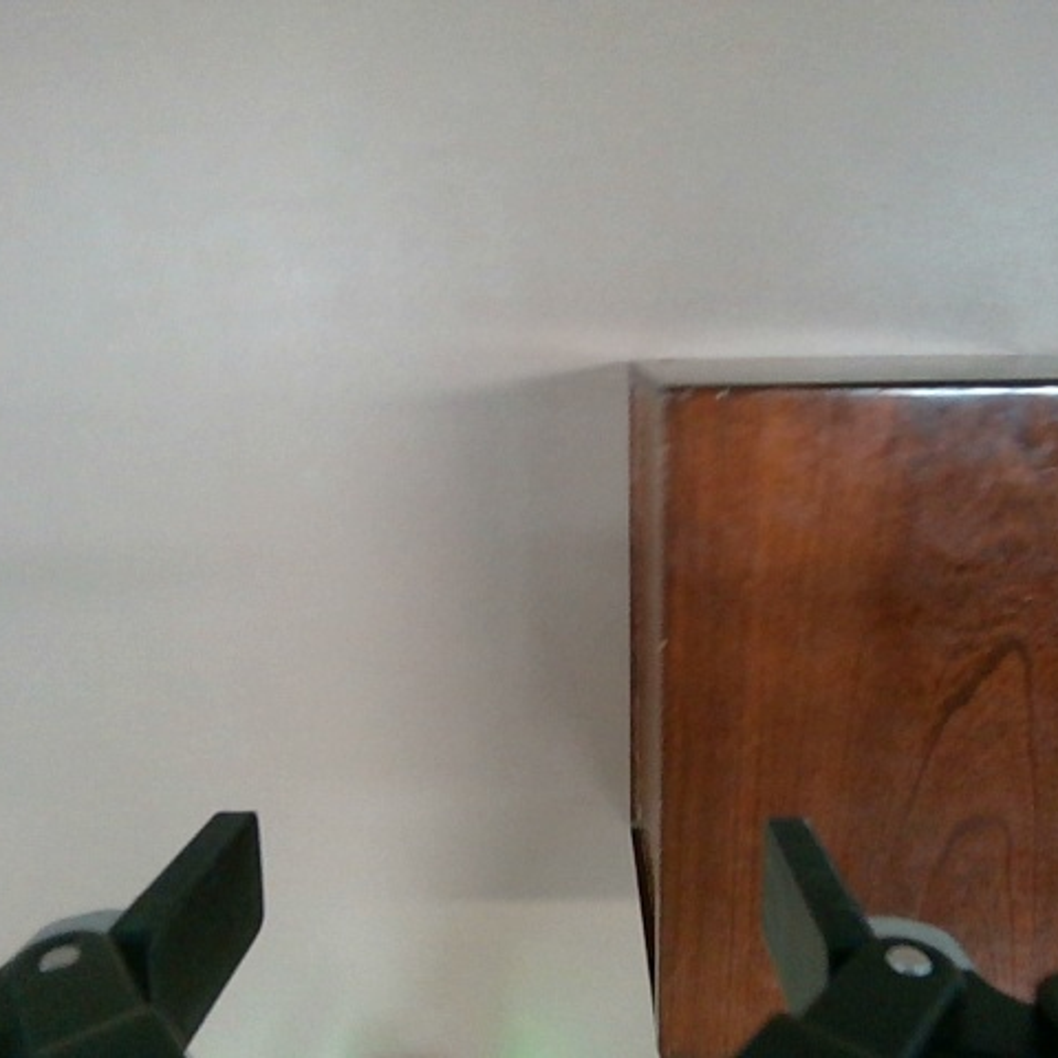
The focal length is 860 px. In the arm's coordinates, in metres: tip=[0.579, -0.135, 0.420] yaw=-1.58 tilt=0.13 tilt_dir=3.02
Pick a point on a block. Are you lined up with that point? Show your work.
Block: at (937, 589)
Where the gripper would land: (558, 496)
Error right in the image: about 0.171 m
Error up in the image: about -0.009 m
Image right, in the arm's axes = (cos(yaw), sin(yaw)) = (cos(-1.58), sin(-1.58)) = (-0.009, -1.000)
Image up, in the arm's axes = (-sin(yaw), cos(yaw)) = (1.000, -0.009)
Move = error right * image right + error up * image up = 0.171 * (-0.009, -1.000) + (-0.009) * (1.000, -0.009) = (-0.011, -0.171) m
New position = tip + move = (0.579, -0.135) + (-0.011, -0.171) = (0.568, -0.306) m
Length of the move = sqrt((-0.011)^2 + (-0.171)^2) = 0.171 m
Lined up (within 0.02 m)? 0.171 >= 0.02, so no
